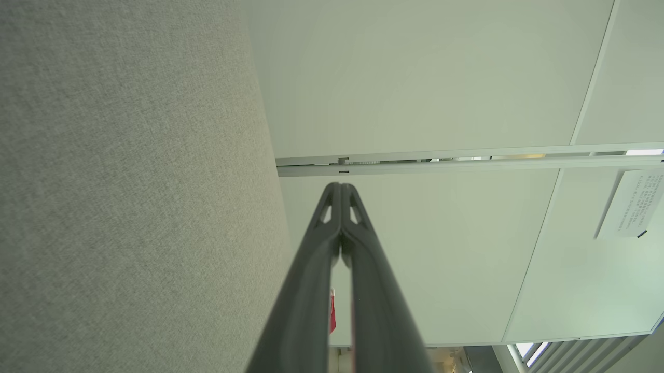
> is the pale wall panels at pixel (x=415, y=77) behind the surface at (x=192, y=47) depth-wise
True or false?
True
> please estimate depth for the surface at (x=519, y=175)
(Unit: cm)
About 79.8 centimeters from the camera.
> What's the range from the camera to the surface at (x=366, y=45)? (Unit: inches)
Around 27.5 inches.
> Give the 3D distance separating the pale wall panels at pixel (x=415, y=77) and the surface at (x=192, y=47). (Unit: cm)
roughly 63.5 centimeters
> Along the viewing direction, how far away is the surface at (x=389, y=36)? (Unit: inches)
Looks like 26.8 inches.
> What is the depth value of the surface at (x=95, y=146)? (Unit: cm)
About 14.2 centimeters from the camera.
